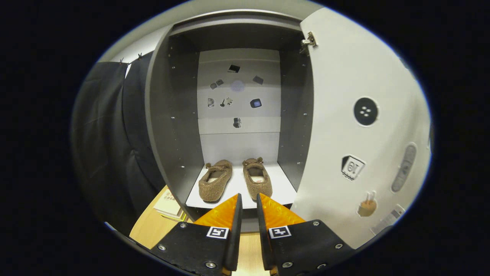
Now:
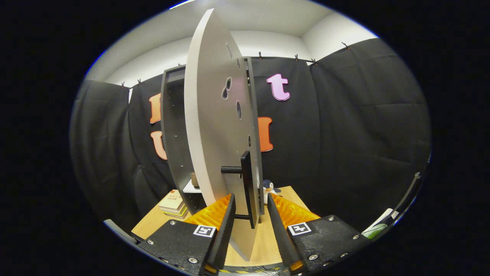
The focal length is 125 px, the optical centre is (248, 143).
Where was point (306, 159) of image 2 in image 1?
hidden
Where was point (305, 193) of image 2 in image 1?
hidden
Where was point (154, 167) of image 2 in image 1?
[150, 152]
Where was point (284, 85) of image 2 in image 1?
hidden
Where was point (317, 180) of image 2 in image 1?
hidden
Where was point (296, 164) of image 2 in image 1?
hidden
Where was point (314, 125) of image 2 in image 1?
hidden
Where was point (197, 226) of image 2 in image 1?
on the gripper
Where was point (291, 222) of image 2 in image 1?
on the gripper
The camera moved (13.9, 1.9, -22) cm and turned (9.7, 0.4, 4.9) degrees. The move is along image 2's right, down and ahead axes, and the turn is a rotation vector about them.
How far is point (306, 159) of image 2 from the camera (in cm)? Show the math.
In image 1: hidden, so can't triangulate
Estimated depth ~ 99.1 cm
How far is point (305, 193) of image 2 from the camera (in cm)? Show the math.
In image 1: hidden, so can't triangulate
Estimated depth ~ 106.4 cm
